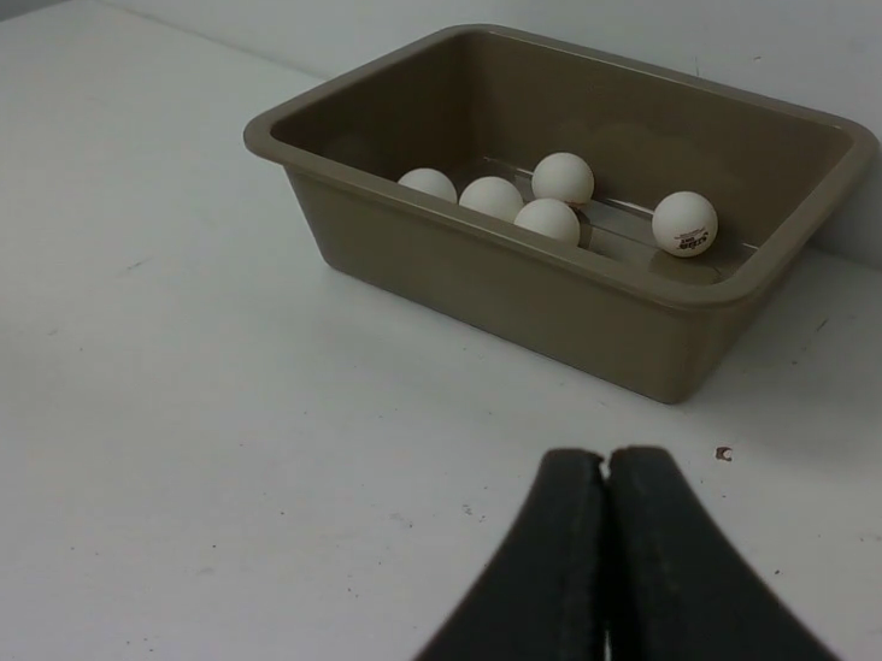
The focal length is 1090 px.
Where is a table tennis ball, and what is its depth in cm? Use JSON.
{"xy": [683, 225], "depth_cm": 65.9}
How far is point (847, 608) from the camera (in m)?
0.458
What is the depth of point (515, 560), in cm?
9.1
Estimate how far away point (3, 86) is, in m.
0.856
